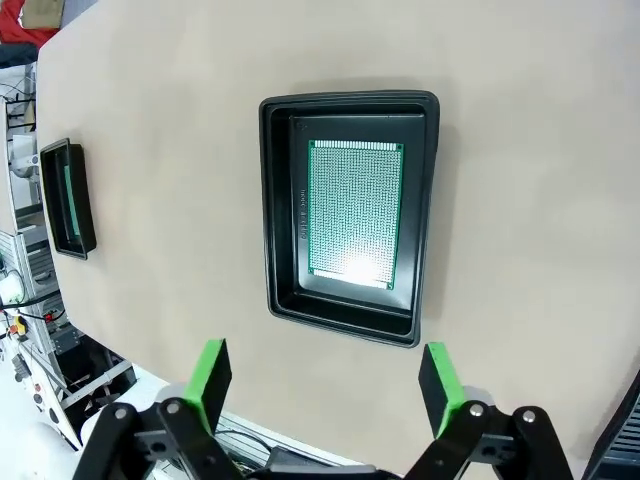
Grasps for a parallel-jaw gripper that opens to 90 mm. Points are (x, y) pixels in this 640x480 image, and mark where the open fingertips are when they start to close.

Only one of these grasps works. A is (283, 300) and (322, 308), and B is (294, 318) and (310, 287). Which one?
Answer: B

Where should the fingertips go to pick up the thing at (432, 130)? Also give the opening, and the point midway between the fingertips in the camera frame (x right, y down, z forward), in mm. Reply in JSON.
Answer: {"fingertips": [[260, 242], [309, 204]], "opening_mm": 65, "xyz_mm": [-33, -22, 316]}

